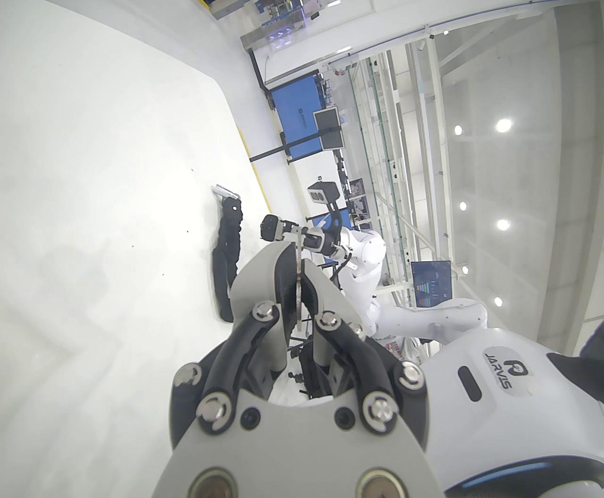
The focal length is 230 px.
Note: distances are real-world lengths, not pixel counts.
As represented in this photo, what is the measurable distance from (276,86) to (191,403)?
5.042 m

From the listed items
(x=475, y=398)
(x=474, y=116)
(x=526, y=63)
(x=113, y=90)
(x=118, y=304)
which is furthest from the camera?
(x=474, y=116)

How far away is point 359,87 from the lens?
4743 mm

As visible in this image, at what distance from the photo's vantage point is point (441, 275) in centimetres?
382.6

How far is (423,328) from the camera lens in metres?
0.611

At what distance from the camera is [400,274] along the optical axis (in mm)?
5909

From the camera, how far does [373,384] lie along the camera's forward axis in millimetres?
65

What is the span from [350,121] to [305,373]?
17.399 feet

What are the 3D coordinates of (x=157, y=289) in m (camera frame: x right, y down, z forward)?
(-0.182, 0.040, 0.285)

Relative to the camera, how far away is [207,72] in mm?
2209

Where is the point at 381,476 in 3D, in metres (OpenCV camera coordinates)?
(0.019, 0.049, 0.048)

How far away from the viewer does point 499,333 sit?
0.435 m

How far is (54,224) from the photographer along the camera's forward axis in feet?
0.624

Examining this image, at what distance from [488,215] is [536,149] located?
4.233 feet

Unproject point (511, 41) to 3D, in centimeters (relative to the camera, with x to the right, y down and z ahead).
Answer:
(306.5, -314.1, 276.2)

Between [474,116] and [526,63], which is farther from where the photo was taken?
[474,116]

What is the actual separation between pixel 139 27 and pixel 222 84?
1.207 metres

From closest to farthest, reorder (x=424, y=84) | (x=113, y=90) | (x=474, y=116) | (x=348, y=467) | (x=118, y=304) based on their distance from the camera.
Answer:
(x=348, y=467)
(x=118, y=304)
(x=113, y=90)
(x=474, y=116)
(x=424, y=84)

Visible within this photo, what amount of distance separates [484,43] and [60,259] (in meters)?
5.481

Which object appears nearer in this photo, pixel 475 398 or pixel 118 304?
pixel 118 304

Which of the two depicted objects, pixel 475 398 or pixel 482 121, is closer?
pixel 475 398

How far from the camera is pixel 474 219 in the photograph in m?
4.275

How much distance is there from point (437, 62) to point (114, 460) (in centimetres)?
576.8
